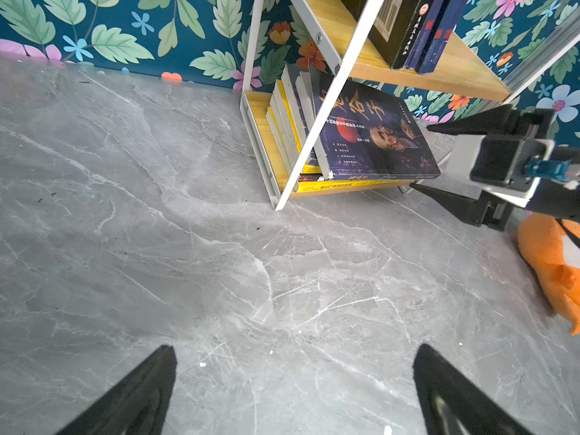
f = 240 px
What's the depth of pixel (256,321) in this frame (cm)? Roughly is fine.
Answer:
27 cm.
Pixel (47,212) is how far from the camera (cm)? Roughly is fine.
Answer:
26 cm.
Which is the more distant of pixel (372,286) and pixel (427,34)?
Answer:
Pixel (372,286).
